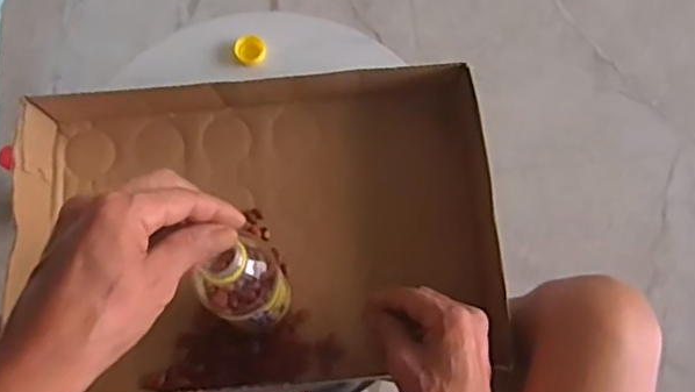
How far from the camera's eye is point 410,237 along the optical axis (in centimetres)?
64.5

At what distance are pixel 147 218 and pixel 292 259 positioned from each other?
0.301 m

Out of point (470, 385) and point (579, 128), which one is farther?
point (579, 128)

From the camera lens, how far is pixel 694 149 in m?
1.130

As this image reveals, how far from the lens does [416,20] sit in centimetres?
123.8

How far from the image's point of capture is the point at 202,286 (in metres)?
0.542

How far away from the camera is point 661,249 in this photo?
109.3cm

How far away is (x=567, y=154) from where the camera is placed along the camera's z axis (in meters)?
1.137

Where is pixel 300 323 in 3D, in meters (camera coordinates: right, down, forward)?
(-0.043, 0.117, 0.645)

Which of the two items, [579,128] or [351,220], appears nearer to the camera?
[351,220]

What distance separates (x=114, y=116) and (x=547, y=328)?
1.475ft

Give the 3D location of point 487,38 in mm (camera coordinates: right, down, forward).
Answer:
(250, -280, 1218)

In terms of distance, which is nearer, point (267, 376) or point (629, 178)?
point (267, 376)

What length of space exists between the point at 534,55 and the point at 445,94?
63.7 centimetres

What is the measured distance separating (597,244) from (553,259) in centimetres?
7.6

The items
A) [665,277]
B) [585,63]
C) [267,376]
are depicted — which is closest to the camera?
[267,376]

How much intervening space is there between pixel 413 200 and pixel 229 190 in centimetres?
18.0

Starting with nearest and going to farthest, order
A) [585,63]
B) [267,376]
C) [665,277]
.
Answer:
[267,376]
[665,277]
[585,63]

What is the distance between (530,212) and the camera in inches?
44.06

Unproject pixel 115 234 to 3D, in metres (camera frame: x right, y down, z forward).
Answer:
(-0.117, 0.019, 0.360)

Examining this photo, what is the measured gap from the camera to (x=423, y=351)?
1.682ft

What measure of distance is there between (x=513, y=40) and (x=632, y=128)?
0.259 m

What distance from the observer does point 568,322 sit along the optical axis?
549mm
